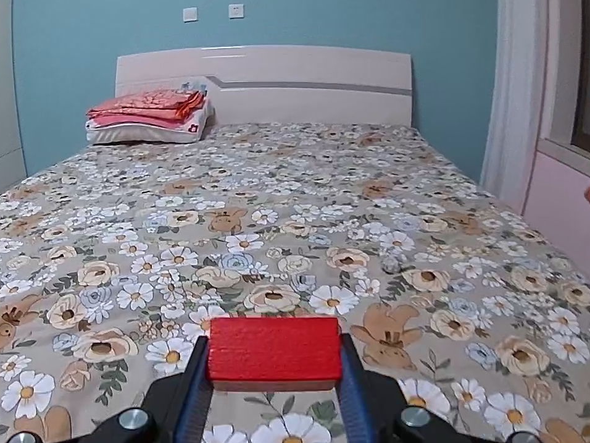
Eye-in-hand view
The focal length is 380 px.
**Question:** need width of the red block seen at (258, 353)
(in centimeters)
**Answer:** About 2.2 cm across.

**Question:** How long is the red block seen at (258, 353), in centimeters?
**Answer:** I'd put the red block seen at (258, 353) at 3.8 cm.

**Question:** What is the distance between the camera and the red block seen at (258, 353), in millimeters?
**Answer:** 107 mm.

